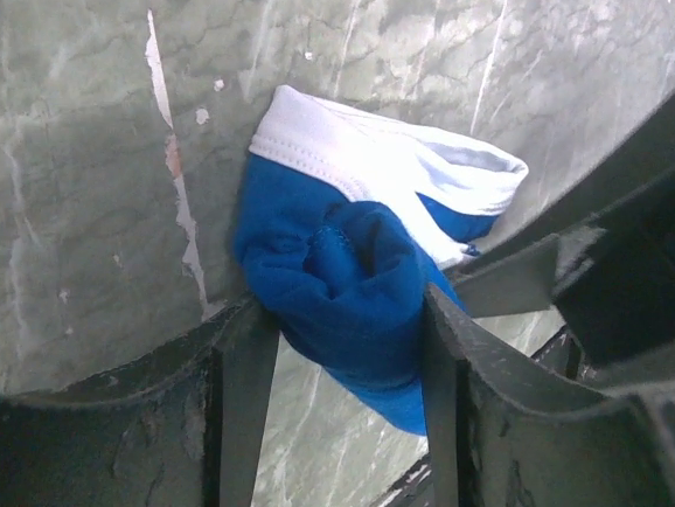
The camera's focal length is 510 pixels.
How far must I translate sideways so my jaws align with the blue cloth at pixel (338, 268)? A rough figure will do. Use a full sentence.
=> The sideways correction needed to align the end effector with the blue cloth at pixel (338, 268) is 1 mm left.
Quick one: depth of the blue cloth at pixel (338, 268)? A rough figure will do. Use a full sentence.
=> Looking through the camera, the blue cloth at pixel (338, 268) is about 129 mm away.
